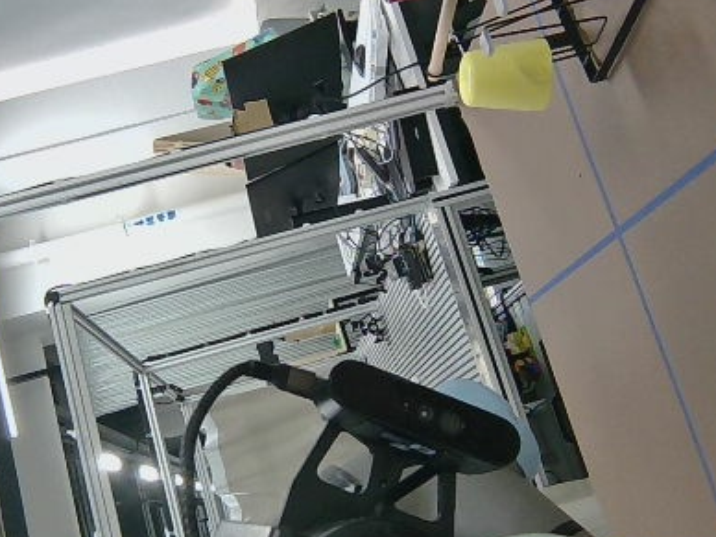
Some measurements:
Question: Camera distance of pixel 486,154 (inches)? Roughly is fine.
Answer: It's 57 in away.

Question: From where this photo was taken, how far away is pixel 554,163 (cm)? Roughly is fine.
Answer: Close to 118 cm.

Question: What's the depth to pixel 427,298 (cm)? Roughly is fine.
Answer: Somewhere near 238 cm.

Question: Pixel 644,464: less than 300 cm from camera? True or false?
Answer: true

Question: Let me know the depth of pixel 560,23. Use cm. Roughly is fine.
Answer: About 104 cm from the camera.

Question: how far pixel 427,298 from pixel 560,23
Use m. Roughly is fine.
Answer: I get 1.39 m.

